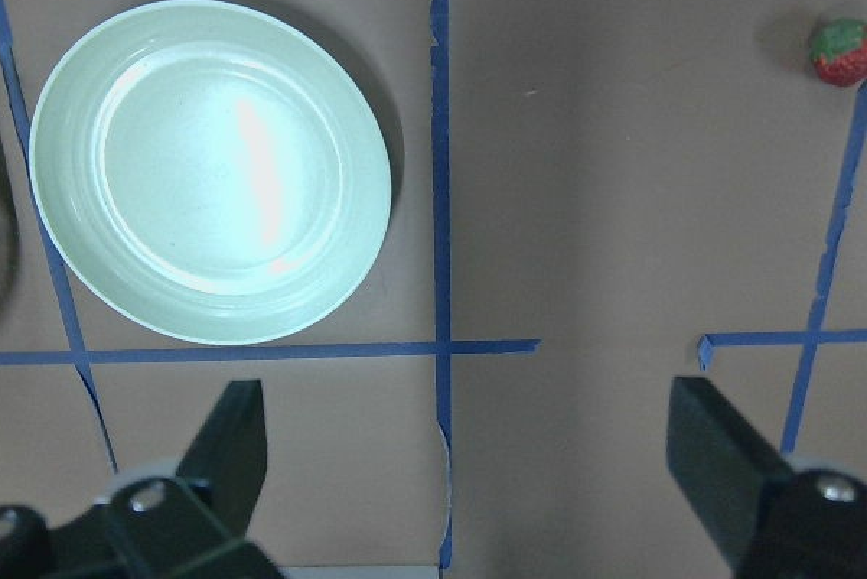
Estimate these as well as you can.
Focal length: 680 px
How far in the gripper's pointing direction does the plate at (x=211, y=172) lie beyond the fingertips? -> 23.3 centimetres.
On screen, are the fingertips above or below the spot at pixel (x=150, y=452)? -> Above.
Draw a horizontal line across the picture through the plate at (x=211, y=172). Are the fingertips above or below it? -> Below.
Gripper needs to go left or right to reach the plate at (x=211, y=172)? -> Left.
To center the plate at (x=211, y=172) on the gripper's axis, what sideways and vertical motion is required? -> Left: 13.4 centimetres and up: 2.4 centimetres.
